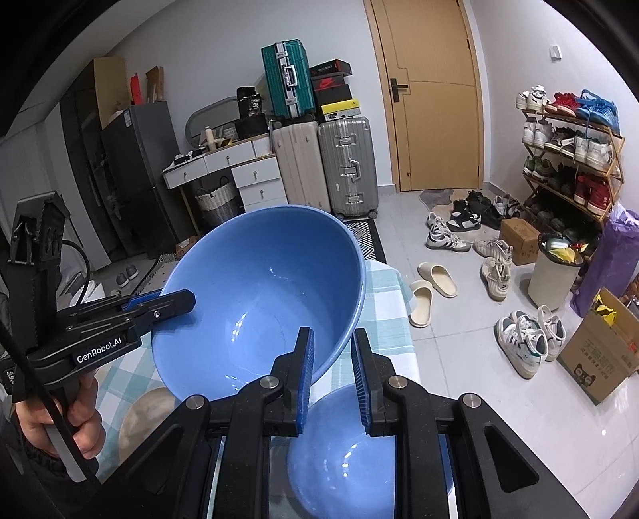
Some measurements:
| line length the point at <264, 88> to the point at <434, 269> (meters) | 1.85 |
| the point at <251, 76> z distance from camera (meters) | 1.42 |
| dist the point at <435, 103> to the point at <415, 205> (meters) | 0.97 |
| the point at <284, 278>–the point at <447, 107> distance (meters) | 2.25 |
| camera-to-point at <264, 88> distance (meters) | 1.49 |
